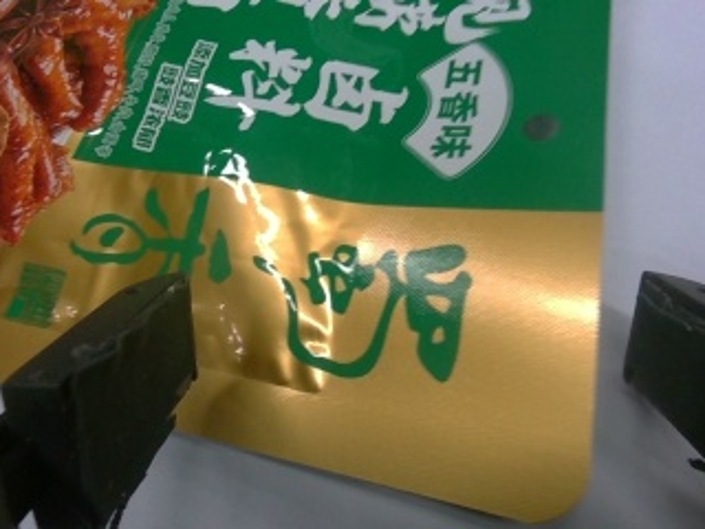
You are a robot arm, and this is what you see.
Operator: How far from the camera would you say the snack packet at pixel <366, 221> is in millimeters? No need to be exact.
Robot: 110 mm
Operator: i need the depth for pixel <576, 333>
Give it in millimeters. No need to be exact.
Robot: 88 mm
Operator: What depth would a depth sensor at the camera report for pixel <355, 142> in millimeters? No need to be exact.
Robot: 119 mm
